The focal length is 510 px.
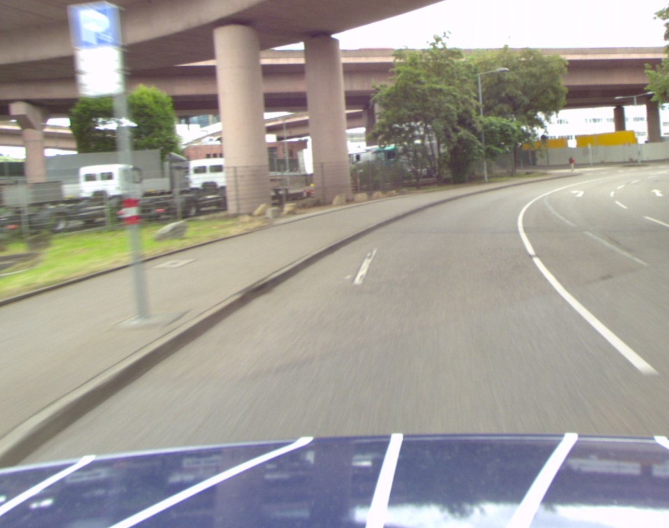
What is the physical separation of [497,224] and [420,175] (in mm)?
27253

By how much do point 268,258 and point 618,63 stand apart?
215ft

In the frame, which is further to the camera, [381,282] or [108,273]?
[108,273]

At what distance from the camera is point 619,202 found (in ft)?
64.1

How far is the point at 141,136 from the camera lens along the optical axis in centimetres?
4900

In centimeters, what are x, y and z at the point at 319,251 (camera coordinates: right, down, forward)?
(-24, -28, 1043)

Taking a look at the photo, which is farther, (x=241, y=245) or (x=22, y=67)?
(x=22, y=67)

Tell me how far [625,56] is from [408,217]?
55.2 metres

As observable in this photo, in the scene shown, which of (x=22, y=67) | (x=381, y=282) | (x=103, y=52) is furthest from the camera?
(x=22, y=67)

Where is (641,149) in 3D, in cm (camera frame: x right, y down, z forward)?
(4418, -1602, 6744)

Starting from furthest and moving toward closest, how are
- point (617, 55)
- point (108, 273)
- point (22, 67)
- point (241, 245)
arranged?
point (617, 55) → point (22, 67) → point (241, 245) → point (108, 273)

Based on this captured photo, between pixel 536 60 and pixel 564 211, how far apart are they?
3159 centimetres

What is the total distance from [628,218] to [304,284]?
10916mm

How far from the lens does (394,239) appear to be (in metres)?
12.4

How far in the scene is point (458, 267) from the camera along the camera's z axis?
8.57 meters

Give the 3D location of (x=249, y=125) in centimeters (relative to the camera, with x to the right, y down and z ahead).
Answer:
(-371, -624, 2306)

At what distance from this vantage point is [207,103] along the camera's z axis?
71.4 meters

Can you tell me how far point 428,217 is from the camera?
1719cm

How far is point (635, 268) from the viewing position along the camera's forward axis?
7.76m

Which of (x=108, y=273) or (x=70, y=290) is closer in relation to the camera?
(x=70, y=290)

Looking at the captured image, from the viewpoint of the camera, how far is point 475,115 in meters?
37.3

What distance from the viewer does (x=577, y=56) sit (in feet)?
180

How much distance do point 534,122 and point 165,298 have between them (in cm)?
4938
